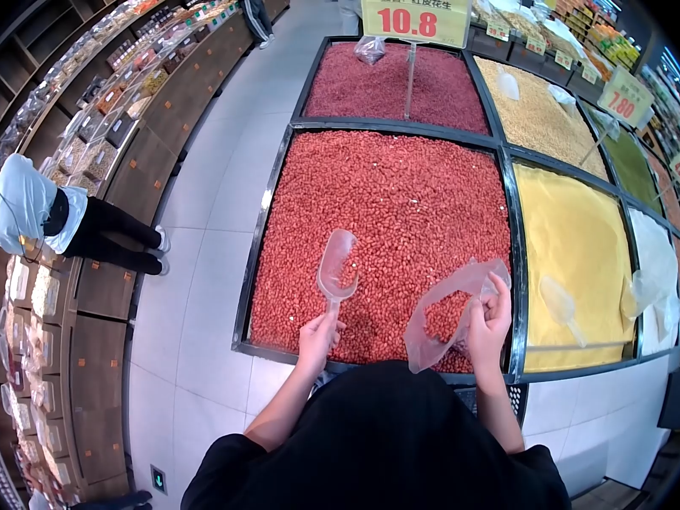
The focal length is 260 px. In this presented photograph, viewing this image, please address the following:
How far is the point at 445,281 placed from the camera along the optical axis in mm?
460

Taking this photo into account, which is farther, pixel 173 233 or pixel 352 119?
pixel 173 233

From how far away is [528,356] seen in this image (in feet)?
2.047

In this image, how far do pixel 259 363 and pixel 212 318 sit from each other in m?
0.431

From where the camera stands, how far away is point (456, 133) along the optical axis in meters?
0.786

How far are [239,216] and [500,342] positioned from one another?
70.93 inches

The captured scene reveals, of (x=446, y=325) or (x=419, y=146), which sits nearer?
(x=446, y=325)

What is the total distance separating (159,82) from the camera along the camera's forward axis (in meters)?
1.353

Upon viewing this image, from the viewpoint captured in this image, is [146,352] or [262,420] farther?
[146,352]

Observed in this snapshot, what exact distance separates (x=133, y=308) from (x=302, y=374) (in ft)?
6.001

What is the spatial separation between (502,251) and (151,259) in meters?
2.021

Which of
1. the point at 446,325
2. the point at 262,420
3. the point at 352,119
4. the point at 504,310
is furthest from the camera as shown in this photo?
the point at 352,119

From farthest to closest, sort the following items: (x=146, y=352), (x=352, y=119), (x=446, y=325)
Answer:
(x=146, y=352)
(x=352, y=119)
(x=446, y=325)

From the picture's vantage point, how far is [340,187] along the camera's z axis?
71.6 centimetres

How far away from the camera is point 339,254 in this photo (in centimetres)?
67.8

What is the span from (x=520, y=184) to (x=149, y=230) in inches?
87.07

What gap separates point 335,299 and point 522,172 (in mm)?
820

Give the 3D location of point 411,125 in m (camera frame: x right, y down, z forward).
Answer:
(0.248, -0.446, 0.803)

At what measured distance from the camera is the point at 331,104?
905 millimetres

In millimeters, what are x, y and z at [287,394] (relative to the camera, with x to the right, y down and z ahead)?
(-98, 264, 438)

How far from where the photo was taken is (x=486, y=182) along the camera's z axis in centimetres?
73.4

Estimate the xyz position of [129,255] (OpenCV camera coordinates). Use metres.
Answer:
(-1.425, -0.012, 1.354)

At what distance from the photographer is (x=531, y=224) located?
27.01 inches
